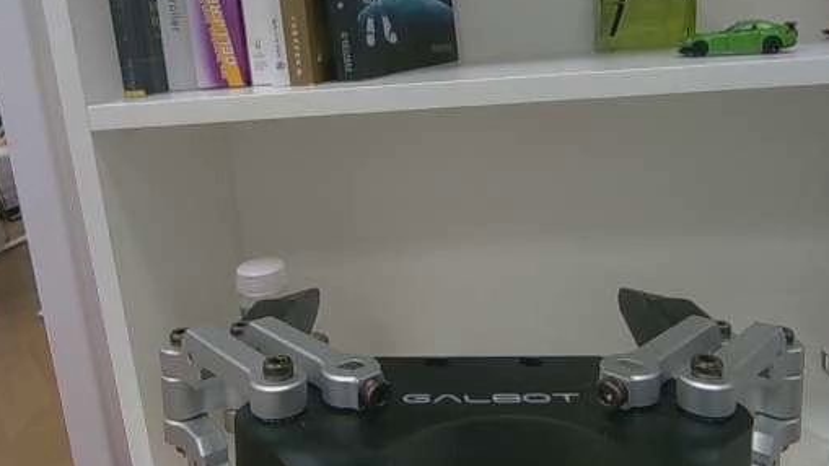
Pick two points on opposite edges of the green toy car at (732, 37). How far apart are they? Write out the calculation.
Physical size: about 7.4 cm
Endpoints: (689, 39), (798, 36)
Size in pixels = sqrt((798 - 689)^2 + (39 - 36)^2) = 109 px
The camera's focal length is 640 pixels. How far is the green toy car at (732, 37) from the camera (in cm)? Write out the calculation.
Depth = focal length * physical size / size in pixels = 640 * 7.4 / 109 = 43.4 cm
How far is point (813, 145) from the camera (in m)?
0.662
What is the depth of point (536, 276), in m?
0.711
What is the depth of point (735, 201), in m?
0.678
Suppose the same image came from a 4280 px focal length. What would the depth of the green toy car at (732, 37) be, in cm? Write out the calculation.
Depth = focal length * physical size / size in pixels = 4280 * 7.4 / 109 = 290.6 cm
